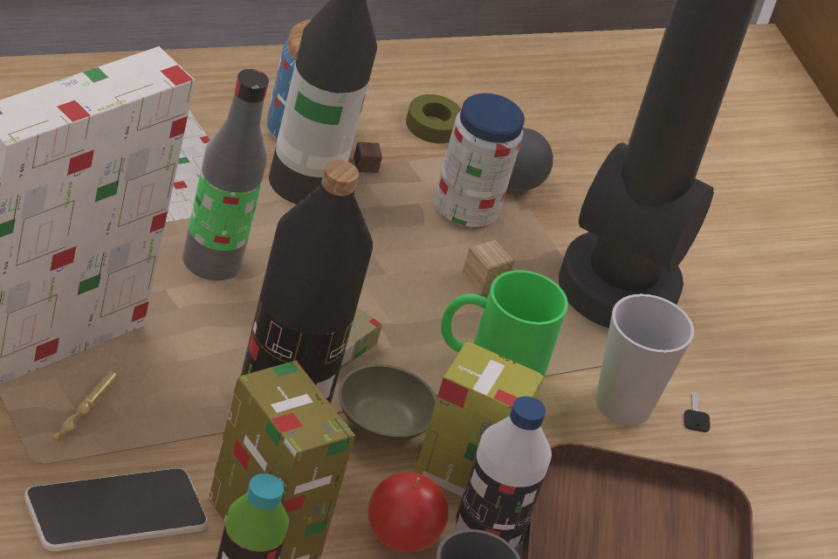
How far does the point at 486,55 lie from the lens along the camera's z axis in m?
3.288

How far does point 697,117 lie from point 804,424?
340mm

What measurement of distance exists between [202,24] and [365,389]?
1.982ft

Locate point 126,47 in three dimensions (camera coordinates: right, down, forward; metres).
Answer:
(-0.321, -0.254, 3.232)

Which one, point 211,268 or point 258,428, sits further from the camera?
point 211,268

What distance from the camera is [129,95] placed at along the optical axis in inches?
102.49

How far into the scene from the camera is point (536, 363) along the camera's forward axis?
9.302 feet

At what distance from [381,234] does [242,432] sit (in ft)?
1.531

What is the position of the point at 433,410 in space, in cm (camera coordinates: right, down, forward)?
(1.3, 12.0, 271.0)

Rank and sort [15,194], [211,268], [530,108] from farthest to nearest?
[530,108]
[211,268]
[15,194]

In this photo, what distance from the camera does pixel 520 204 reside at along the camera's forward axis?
310.0 cm

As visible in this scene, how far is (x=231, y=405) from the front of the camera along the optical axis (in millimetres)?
2606

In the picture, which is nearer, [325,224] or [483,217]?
[325,224]

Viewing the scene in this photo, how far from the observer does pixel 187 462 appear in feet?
8.905

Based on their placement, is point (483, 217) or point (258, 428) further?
point (483, 217)

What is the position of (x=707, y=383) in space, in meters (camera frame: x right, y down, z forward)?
(0.289, 0.104, 2.954)

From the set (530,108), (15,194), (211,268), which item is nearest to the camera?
(15,194)

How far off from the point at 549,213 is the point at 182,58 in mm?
430

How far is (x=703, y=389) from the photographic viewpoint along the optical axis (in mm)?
2946

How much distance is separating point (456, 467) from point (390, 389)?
0.422 feet

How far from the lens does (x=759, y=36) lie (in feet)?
11.260

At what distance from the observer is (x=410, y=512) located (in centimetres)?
264.4

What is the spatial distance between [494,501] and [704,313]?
47.3 cm
